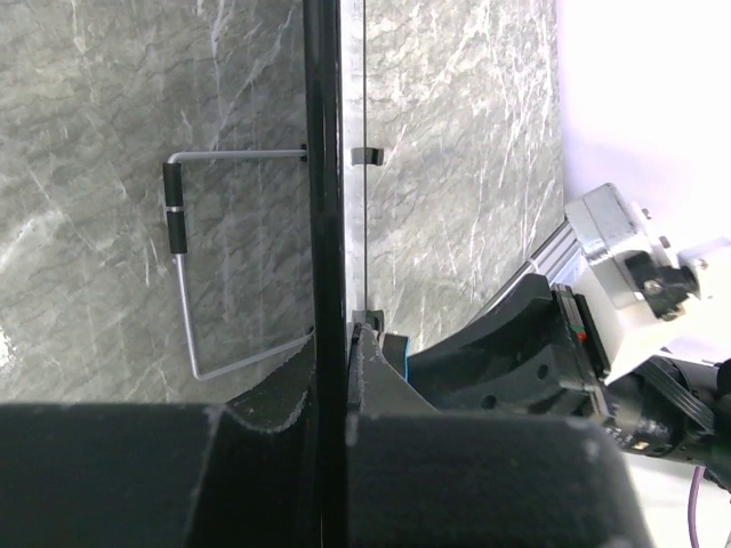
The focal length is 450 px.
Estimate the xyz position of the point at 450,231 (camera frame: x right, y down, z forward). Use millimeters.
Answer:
(98, -52, 506)

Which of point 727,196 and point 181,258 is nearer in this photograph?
point 181,258

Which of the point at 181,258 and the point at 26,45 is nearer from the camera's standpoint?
the point at 26,45

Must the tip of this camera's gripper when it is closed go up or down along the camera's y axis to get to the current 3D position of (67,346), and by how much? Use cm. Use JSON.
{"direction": "down", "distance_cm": 2.2}

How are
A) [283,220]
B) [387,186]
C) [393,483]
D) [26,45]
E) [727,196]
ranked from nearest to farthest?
[393,483], [26,45], [283,220], [387,186], [727,196]

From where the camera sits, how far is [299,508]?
0.066m

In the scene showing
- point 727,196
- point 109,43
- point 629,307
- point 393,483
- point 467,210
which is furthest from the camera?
point 727,196

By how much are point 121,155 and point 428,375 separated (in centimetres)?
21.8

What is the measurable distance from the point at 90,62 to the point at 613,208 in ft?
0.885

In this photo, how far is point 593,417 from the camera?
19.1cm

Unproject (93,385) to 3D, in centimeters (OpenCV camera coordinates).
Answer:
(-16.3, 6.5, 26.7)

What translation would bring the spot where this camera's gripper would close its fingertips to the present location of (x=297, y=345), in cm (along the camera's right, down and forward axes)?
(-5.0, 4.0, 22.8)

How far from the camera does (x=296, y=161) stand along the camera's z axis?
34.1cm

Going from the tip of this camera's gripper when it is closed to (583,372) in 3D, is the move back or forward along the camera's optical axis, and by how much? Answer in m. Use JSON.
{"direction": "forward", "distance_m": 0.047}

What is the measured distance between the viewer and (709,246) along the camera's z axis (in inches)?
6.69

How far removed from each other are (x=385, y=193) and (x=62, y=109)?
25.9 centimetres

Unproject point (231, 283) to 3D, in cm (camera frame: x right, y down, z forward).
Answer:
(-9.5, 0.5, 32.1)

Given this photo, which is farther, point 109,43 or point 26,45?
point 109,43

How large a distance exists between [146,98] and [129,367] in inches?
6.45

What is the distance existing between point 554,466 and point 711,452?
10.03 inches

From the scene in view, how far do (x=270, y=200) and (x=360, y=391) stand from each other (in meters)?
0.265

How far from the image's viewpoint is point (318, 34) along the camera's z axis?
0.226 feet

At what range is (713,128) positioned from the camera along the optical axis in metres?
0.584

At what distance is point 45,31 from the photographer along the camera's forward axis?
0.221 m

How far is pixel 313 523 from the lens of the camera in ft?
0.247

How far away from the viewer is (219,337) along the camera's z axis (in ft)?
1.058

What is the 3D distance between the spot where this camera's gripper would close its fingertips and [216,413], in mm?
115
